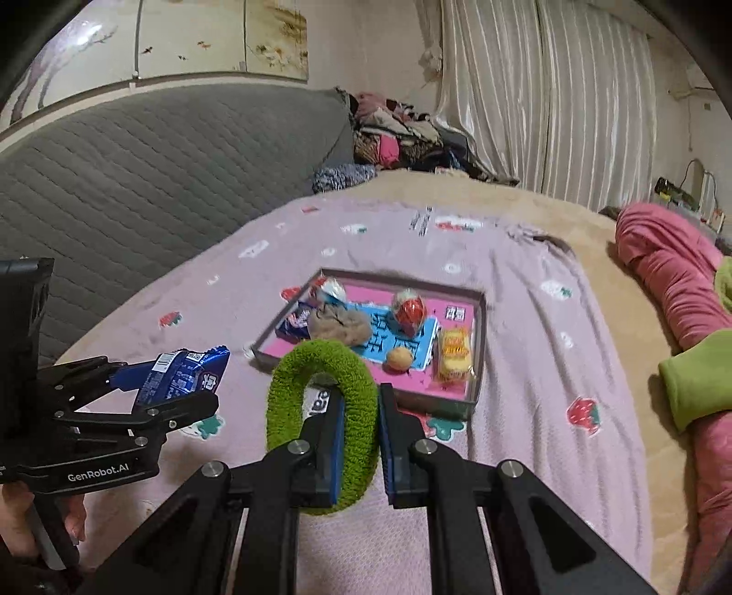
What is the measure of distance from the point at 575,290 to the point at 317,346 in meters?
0.59

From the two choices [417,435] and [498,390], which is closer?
[417,435]

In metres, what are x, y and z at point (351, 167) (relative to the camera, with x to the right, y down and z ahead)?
(-0.063, -0.838, 1.381)

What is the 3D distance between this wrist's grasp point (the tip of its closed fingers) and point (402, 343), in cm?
28.0

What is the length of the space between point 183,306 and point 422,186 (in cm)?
113.7

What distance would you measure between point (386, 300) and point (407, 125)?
1.85 meters

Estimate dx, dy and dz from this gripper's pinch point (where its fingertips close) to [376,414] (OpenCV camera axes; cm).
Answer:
(0.4, 0.0, -2.6)

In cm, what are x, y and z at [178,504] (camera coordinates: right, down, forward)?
(-4.5, 4.5, 4.7)

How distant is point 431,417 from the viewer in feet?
1.02

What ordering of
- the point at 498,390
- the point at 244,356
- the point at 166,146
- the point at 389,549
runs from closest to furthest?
the point at 389,549 < the point at 498,390 < the point at 244,356 < the point at 166,146

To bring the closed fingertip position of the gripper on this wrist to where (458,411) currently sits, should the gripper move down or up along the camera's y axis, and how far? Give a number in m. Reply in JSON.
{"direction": "down", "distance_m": 0.068}

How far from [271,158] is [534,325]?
43.31 inches

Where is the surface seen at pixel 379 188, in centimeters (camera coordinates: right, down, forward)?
(7.5, -59.6, 117.8)

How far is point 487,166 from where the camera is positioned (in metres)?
2.04

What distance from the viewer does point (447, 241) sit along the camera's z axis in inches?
25.06

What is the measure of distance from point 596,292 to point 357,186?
3.700ft

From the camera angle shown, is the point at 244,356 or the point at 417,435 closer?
the point at 417,435

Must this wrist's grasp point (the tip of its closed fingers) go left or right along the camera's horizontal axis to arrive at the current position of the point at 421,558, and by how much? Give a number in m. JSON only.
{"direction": "right", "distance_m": 0.049}

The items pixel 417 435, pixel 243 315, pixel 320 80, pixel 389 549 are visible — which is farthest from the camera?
pixel 320 80

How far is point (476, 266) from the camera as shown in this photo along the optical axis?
546 mm

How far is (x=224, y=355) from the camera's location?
0.17 metres

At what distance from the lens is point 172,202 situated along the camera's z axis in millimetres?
634

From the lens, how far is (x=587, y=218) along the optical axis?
0.94 m

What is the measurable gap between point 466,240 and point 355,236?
28.0 cm

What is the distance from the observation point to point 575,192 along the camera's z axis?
1853mm

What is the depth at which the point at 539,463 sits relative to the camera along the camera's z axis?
230 mm

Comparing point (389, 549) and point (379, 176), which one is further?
point (379, 176)
